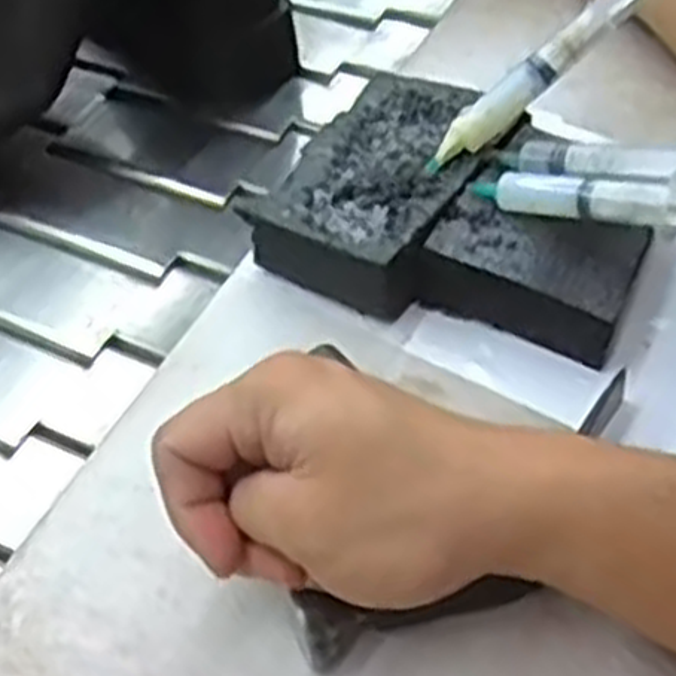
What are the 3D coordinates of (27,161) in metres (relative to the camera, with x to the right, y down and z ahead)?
(-0.188, -0.106, 0.684)

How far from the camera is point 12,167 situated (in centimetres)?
68.2

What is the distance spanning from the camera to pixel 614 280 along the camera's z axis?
468 mm

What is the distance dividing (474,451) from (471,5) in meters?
0.397

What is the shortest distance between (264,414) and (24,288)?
30.3 cm

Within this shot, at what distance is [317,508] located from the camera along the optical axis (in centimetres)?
33.8

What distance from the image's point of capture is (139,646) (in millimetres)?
398

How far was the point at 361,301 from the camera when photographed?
1.647 ft

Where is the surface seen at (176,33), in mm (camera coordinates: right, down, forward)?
(-96, -180, 675)

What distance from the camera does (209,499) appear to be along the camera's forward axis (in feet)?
1.192

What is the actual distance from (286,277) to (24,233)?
0.205 m

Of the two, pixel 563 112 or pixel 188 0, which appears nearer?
pixel 563 112

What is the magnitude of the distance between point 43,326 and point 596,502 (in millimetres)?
351

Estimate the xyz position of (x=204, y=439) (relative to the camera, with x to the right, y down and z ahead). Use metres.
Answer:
(-0.043, 0.033, 0.359)

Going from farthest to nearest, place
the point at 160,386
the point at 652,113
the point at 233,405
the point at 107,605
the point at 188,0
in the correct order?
1. the point at 188,0
2. the point at 652,113
3. the point at 160,386
4. the point at 107,605
5. the point at 233,405

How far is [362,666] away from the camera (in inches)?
15.27

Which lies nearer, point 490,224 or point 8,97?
point 490,224

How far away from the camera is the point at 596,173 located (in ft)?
1.562

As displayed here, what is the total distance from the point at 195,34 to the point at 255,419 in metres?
0.391

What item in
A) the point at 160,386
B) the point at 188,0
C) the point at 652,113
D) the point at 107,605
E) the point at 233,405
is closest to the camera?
the point at 233,405

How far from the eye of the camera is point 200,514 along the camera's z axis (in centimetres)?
36.2

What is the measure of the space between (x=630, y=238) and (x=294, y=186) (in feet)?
0.495

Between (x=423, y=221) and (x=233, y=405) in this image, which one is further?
(x=423, y=221)
